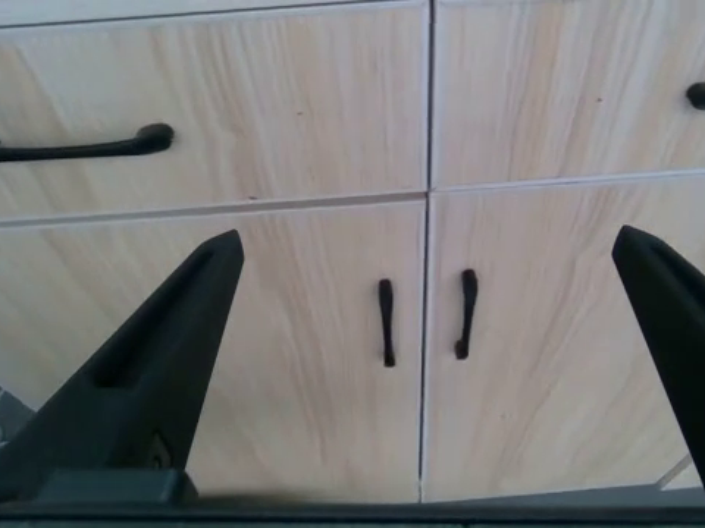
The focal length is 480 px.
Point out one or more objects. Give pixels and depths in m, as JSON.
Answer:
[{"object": "cupboard doors", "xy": [428, 323], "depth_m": 0.514}]

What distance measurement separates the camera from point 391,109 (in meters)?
0.305

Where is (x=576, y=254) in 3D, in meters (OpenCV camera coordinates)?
(0.208, -0.008, 0.431)

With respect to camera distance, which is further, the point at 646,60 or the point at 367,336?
the point at 367,336

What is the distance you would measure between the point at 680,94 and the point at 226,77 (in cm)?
29.4

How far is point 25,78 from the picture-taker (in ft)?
0.946

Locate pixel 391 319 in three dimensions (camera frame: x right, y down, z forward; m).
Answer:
(0.041, 0.059, 0.503)

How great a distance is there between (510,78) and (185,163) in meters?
0.220

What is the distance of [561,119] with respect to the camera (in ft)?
1.043

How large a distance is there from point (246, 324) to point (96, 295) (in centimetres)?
13.7

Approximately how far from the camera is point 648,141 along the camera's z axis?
33.7 centimetres

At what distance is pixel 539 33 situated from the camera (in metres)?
0.272

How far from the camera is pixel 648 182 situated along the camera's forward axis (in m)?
0.368

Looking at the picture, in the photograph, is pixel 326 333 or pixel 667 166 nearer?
pixel 667 166

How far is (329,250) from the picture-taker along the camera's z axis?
16.37 inches

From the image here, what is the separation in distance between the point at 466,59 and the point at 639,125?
14.5 cm

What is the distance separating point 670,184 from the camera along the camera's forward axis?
371mm

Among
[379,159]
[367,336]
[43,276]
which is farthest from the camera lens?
[367,336]
